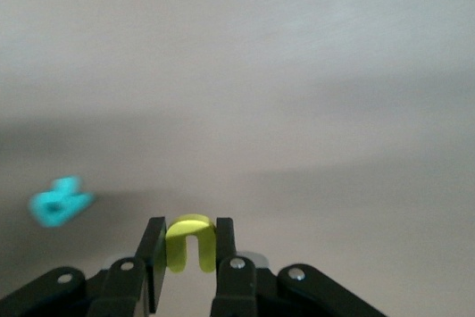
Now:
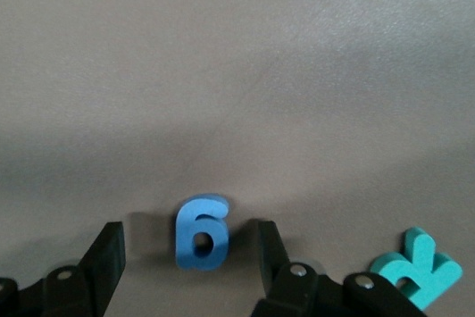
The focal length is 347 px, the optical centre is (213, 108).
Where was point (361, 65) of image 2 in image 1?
[47, 70]
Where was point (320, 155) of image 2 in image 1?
[16, 122]
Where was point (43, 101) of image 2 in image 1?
out of view
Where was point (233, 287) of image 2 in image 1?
out of view
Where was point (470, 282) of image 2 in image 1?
[101, 210]
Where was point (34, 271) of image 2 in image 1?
out of view
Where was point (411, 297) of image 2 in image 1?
[57, 214]
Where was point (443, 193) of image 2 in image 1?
[90, 155]
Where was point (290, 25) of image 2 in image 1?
[5, 39]
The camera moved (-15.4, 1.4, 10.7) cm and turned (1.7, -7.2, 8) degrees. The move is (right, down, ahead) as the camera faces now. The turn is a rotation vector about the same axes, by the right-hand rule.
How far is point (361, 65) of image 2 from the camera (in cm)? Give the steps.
Match in image 1: (47, 70)
Lens distortion: small
Corrected for the turn = (47, 70) rotated by (-1.7, 7.2, -8) degrees = (95, 101)
Shift in x = 95 - 361 = -266 px
Pixels from centre = 95 - 213 = -118 px
Depth = (focal length × move right - pixels from centre × move ahead) / shift = (347 × (-15.4) - (-118) × 10.7) / (-266) = (-5343.8 - (-1262.6)) / (-266) = -4081.2 / (-266) = 15.3 cm
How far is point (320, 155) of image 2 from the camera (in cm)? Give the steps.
Match in image 1: (16, 122)
Lens distortion: small
Corrected for the turn = (16, 122) rotated by (-1.7, 7.2, -8) degrees = (74, 154)
Shift in x = 74 - 320 = -246 px
Pixels from centre = 74 - 213 = -139 px
Depth = (focal length × move right - pixels from centre × move ahead) / shift = (347 × (-15.4) - (-139) × 10.7) / (-246) = (-5343.8 - (-1487.3)) / (-246) = -3856.5 / (-246) = 15.7 cm
